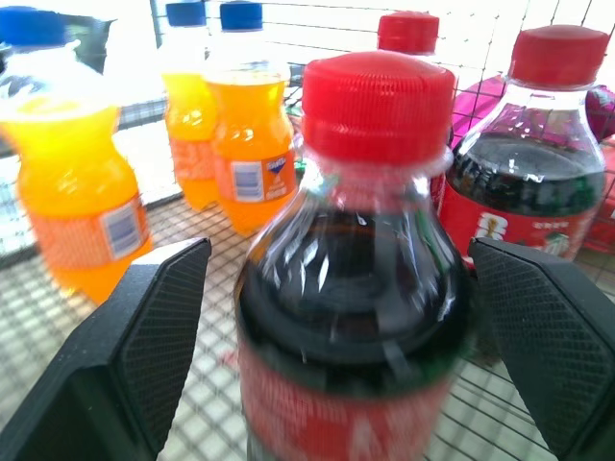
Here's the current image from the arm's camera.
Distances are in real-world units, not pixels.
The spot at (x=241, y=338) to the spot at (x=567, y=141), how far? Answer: around 14.9 centimeters
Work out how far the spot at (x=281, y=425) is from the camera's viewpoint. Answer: around 9.3 centimeters
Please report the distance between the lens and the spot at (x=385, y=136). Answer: around 6.9 centimeters
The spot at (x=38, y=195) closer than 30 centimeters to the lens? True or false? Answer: true
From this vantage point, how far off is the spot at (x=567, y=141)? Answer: around 15.2 centimeters
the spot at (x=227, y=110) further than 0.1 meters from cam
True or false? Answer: true
